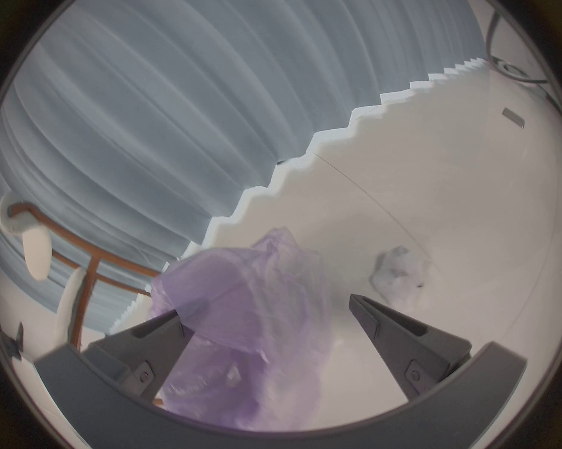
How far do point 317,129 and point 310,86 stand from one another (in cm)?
18.2

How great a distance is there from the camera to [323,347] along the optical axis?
0.246 meters

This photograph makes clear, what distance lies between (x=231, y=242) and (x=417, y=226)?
1.858 feet

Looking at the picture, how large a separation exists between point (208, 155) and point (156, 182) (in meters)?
0.233

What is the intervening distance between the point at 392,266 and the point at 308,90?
55.8 centimetres

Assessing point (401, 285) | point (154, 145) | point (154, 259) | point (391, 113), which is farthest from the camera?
point (154, 259)

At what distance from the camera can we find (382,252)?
11.25 inches

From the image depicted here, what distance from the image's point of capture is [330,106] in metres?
0.443

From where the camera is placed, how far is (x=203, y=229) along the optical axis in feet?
2.066

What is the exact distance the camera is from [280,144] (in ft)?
1.751

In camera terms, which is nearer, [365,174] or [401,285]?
[401,285]

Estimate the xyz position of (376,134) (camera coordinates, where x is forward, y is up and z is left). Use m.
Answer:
(0.437, 0.316, -0.334)

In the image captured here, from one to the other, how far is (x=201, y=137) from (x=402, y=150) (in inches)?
24.84

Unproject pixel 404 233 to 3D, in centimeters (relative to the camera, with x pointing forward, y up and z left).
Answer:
(27.6, -1.8, -26.6)

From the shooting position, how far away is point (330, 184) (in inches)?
17.79

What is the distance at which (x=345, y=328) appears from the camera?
25.2 cm

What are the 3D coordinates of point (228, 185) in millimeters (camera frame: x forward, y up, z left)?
(567, 151, 202)

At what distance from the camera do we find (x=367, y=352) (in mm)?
204

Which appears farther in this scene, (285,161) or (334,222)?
(285,161)

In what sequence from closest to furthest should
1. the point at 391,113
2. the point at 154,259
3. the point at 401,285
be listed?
the point at 401,285 < the point at 391,113 < the point at 154,259

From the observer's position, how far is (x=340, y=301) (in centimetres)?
28.5

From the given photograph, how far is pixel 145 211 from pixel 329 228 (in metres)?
0.620

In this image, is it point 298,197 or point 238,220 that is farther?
point 238,220
